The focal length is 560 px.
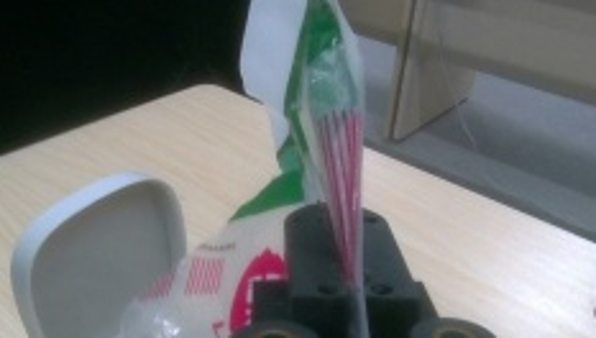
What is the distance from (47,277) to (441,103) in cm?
205.3

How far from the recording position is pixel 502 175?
6.159 ft

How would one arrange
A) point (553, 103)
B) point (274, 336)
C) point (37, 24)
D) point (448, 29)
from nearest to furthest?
point (274, 336), point (37, 24), point (448, 29), point (553, 103)

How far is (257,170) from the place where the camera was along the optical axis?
56.0cm

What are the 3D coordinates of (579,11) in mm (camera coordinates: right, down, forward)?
(736, -410, 1512)

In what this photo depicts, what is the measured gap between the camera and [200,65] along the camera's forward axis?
1.39 m

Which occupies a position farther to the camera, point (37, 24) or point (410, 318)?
point (37, 24)

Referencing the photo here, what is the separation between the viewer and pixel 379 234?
10.1 cm

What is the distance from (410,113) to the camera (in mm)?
1963

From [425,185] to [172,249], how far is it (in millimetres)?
356

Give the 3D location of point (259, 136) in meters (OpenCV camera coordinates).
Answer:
(-0.043, -0.034, 0.619)

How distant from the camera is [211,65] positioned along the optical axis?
141.8 cm

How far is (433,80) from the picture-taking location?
1998 millimetres

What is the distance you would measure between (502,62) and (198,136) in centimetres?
133.2

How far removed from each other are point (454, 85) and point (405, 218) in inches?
68.70

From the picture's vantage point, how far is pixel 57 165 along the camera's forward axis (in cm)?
54.4

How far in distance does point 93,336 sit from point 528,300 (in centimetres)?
33.3

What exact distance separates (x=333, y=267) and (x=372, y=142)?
1.89 m

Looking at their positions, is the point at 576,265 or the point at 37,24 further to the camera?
the point at 37,24

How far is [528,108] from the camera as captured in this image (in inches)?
92.06

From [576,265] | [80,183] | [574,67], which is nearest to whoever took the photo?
[576,265]

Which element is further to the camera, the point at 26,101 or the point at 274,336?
the point at 26,101

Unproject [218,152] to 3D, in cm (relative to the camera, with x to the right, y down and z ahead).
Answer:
(-8.3, -1.7, 58.4)
